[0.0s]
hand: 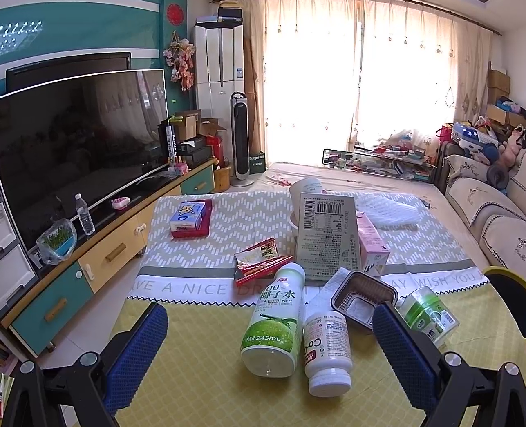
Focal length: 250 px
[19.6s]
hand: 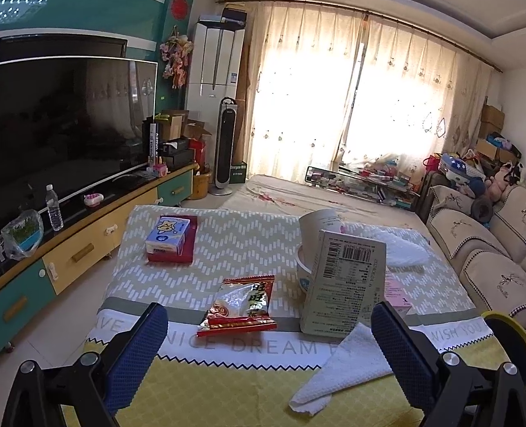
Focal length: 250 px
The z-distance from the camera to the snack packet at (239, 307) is 273 mm.
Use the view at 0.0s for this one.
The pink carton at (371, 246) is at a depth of 333 mm.
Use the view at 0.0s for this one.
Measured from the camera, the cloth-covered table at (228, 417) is 175 mm away.
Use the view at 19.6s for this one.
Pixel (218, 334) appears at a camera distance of 251 mm.
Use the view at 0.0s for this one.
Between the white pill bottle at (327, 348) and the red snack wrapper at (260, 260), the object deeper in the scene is the red snack wrapper.
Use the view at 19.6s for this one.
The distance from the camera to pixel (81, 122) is 1160 mm.
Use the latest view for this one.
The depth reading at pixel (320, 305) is 251 mm.
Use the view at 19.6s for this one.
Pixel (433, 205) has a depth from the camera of 1983 mm.
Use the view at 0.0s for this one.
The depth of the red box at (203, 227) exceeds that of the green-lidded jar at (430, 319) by 255 mm.
